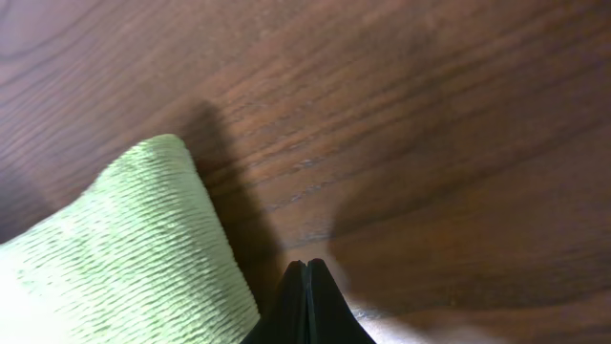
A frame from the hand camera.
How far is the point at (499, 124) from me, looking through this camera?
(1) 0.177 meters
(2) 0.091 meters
(2)
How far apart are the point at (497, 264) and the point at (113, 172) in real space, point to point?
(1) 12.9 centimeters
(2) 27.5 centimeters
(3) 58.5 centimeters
(1)
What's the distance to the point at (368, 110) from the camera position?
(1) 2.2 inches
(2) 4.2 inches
(2)
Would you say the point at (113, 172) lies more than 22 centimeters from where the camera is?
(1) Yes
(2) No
(2)
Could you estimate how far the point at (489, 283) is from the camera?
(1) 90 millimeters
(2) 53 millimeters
(1)
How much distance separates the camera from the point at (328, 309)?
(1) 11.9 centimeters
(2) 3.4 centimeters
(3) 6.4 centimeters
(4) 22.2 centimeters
(3)
